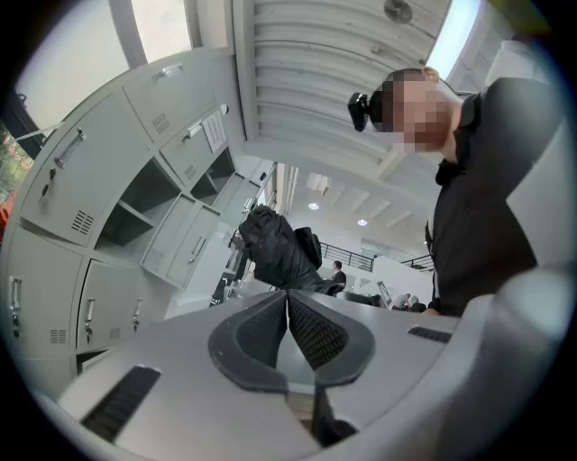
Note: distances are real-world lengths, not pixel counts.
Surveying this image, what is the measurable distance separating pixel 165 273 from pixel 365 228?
6516 mm

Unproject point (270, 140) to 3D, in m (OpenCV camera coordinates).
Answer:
(-0.243, -1.269, 1.771)

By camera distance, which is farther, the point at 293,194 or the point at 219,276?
the point at 293,194

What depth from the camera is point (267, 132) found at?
1.733m

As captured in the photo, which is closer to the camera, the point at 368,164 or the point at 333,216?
the point at 368,164

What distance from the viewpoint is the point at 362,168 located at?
5.349ft

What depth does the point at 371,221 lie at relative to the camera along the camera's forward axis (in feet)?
17.539

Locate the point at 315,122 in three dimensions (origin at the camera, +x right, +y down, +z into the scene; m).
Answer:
(0.340, -1.308, 1.424)

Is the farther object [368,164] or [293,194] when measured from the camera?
[293,194]

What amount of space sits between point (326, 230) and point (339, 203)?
1.515 meters

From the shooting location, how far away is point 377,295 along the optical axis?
0.692 feet

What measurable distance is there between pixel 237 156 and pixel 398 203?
2.461m

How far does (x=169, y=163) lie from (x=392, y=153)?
6.900ft

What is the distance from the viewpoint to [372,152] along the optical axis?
1.488m

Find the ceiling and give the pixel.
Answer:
(316,80)

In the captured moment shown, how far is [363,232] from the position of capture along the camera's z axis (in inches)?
225.44

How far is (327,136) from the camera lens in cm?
153.2

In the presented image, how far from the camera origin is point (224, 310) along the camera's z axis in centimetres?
7.2
